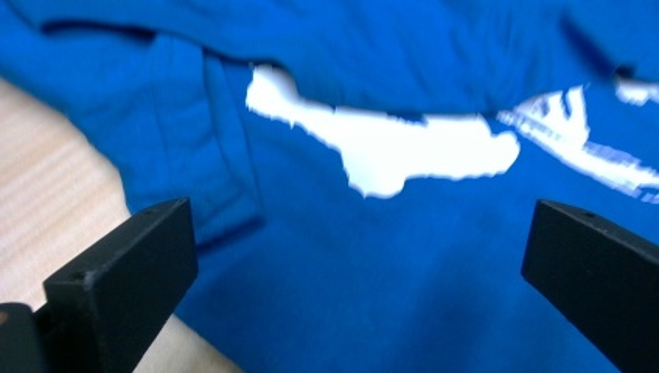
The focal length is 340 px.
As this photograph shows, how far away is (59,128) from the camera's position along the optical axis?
13.8 cm

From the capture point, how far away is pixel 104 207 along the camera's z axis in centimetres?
12.3

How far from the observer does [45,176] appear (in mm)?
128

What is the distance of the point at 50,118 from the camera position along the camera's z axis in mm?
140

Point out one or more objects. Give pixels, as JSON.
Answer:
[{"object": "shirt", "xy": [348, 263]}]

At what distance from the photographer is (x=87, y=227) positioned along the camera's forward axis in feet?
0.392

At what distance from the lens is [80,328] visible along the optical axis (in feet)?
0.166

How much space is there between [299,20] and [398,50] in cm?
5.2

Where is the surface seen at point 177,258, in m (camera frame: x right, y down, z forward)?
(-0.034, 0.016, 0.074)

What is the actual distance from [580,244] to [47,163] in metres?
0.175

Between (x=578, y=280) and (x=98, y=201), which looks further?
(x=98, y=201)

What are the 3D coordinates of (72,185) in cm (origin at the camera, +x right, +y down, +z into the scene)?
(-9.7, 0.0, 12.7)

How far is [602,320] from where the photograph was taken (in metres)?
0.066

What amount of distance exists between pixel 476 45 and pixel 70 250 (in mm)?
205

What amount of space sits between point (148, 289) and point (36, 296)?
2.97 inches

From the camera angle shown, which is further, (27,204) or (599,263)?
(27,204)

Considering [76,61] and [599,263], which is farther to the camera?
[76,61]

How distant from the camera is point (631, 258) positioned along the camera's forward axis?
61 millimetres
